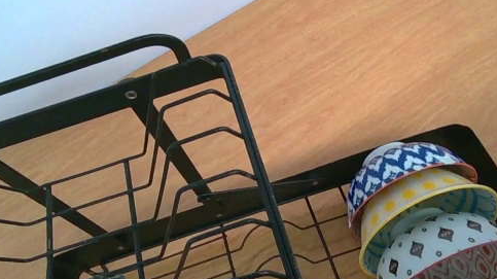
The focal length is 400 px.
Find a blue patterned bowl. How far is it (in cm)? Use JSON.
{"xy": [404, 160], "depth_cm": 31.2}
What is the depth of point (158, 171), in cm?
46.9
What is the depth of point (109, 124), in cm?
51.1
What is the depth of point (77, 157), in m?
0.492
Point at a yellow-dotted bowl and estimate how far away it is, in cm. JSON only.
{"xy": [434, 187], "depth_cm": 29.4}
